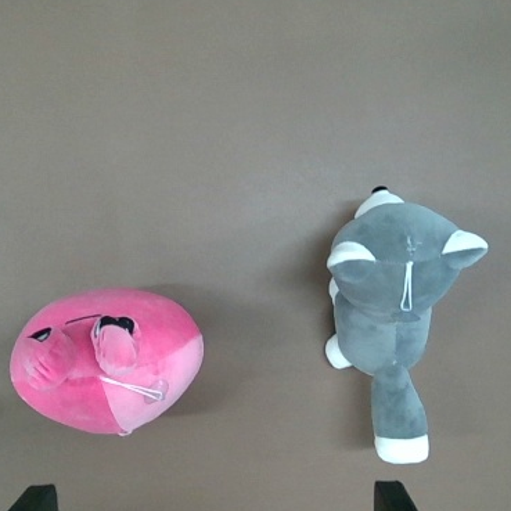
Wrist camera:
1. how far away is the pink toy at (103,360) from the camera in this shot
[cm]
about 43.5 centimetres
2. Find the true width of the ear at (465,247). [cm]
about 3.3 centimetres
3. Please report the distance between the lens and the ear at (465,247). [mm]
about 459 millimetres
